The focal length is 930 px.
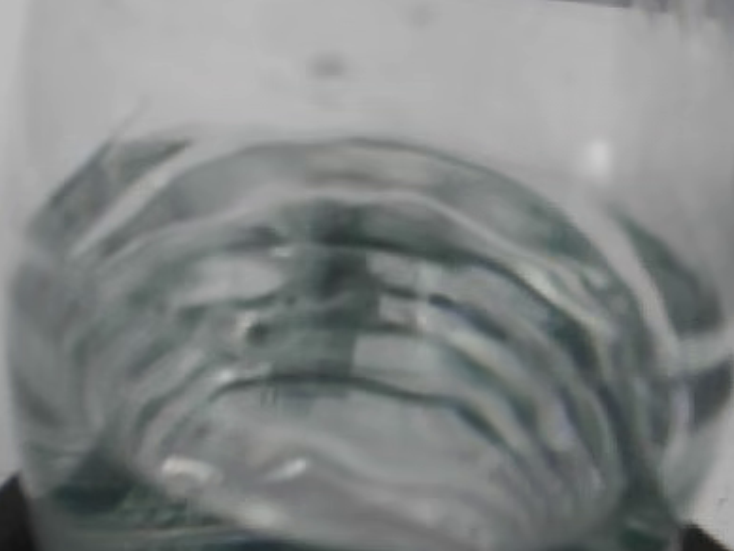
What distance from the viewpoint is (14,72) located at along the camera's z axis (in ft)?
1.08

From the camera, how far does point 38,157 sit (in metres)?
0.28

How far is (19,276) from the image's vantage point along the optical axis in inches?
8.98

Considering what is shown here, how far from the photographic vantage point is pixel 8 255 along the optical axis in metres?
0.23

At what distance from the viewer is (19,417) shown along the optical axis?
0.19 m

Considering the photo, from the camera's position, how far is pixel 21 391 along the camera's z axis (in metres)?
0.19
